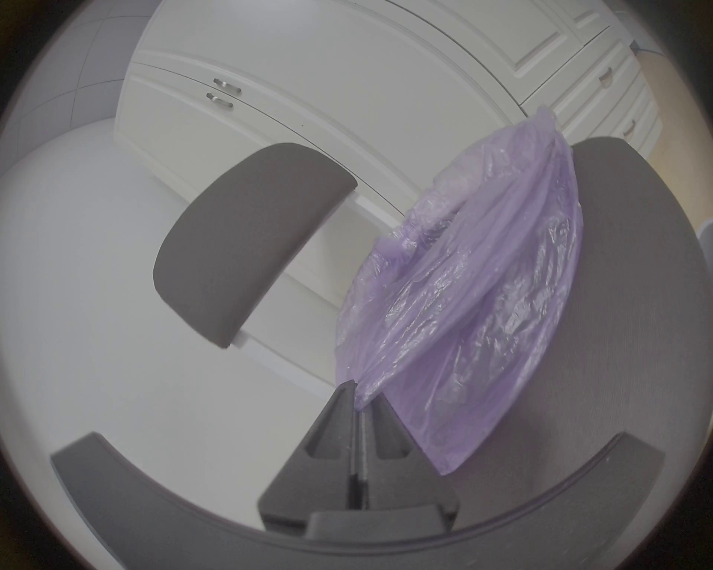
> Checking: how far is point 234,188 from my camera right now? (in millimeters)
Approximately 270 mm.
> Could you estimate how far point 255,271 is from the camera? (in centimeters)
Approximately 25.7 cm.
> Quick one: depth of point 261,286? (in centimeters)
Approximately 26.5 cm.
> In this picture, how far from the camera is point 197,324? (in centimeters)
Approximately 21.7 cm.
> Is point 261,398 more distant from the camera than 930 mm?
No.
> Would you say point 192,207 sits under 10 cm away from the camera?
No.
